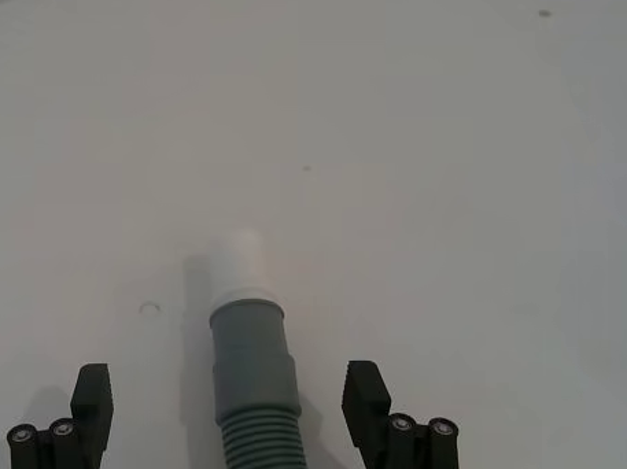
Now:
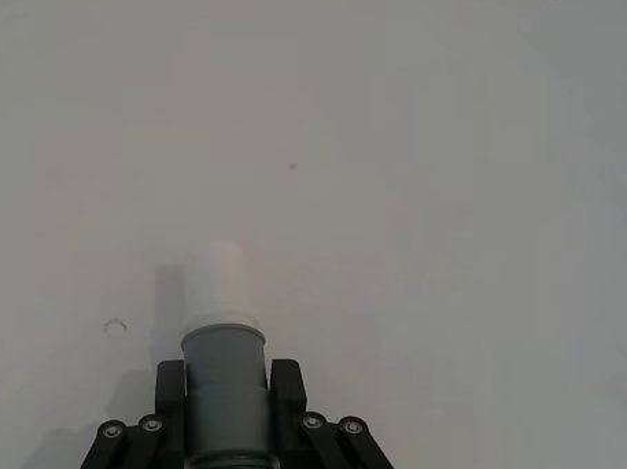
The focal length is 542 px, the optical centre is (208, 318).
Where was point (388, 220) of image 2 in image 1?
[393, 213]
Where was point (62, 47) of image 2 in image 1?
[98, 70]
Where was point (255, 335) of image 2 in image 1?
[275, 308]
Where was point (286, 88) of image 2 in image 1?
[298, 101]
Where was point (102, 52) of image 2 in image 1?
[134, 74]
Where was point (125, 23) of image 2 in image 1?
[154, 48]
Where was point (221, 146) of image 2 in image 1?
[241, 152]
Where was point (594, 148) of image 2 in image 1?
[579, 148]
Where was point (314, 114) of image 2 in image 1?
[324, 123]
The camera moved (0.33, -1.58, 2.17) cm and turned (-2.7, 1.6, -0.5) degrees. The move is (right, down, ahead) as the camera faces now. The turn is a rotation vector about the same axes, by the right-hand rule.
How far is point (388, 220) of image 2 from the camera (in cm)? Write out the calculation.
In image 1: (393, 213)
Lens distortion: small
With the camera's turn undone = (393, 213) rotated by (2.7, -1.6, 0.5) degrees = (379, 189)
Parallax in y = 189 - 220 = -31 px
Pixels from centre = 189 - 318 = -129 px
Depth = (focal length × move down - pixels from centre × move ahead) / parallax = (542 × (-1.58) - (-129) × 2.17) / (-31) = (-856.36 - (-279.93)) / (-31) = -576.43 / (-31) = 18.6 cm
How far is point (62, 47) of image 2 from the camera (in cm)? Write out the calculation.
In image 1: (98, 70)
Lens distortion: small
With the camera's turn undone = (98, 70) rotated by (2.7, -1.6, 0.5) degrees = (82, 36)
Parallax in x = 82 - 62 = 20 px
Pixels from centre = 82 - 208 = -126 px
Depth = (focal length × move right - pixels from centre × move ahead) / parallax = (542 × 0.33 - (-126) × 2.17) / 20 = (178.86 - (-273.42)) / 20 = 452.28 / 20 = 22.6 cm
